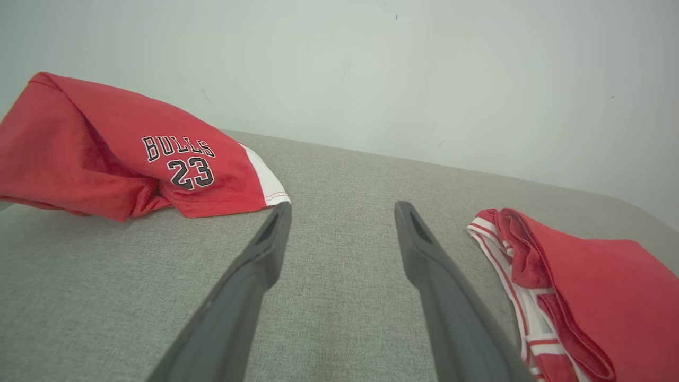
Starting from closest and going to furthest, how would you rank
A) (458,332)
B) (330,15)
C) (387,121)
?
(458,332) < (330,15) < (387,121)

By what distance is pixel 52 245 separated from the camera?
21.0 cm

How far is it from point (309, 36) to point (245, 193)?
0.431 meters

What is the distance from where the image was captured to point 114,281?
7.66 inches

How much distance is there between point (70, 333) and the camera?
16.3 centimetres

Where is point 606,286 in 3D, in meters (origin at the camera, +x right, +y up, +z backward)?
(0.240, -0.076, -0.218)

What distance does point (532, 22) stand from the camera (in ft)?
1.696

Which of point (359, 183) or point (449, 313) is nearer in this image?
point (449, 313)

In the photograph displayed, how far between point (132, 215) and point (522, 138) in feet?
2.631

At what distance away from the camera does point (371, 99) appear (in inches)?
23.68

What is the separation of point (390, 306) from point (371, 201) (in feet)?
0.465

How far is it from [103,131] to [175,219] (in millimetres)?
96

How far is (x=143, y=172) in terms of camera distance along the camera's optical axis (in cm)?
23.0

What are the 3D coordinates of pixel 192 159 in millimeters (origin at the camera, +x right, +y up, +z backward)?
(-145, 43, -251)

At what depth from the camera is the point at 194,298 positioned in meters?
0.195

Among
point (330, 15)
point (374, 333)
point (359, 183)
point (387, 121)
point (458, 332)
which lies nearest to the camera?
point (458, 332)

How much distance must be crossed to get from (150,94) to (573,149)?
42.69 inches

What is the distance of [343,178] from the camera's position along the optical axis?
1.192 feet

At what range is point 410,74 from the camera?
0.574m

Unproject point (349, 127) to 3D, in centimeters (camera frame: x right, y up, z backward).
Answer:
(2.5, 18.8, -63.6)

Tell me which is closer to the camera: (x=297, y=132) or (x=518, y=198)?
(x=518, y=198)

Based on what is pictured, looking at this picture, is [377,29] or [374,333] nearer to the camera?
[374,333]

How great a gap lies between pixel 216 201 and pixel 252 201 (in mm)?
36
